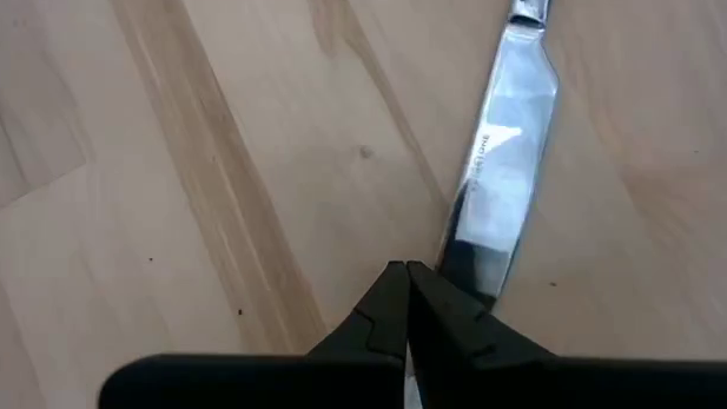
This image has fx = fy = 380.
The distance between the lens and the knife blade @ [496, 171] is 10.1 cm.
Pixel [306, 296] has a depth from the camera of 11.0 cm.
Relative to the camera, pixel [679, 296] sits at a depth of 9.7 cm.
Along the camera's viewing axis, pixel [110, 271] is 11.8 cm out.
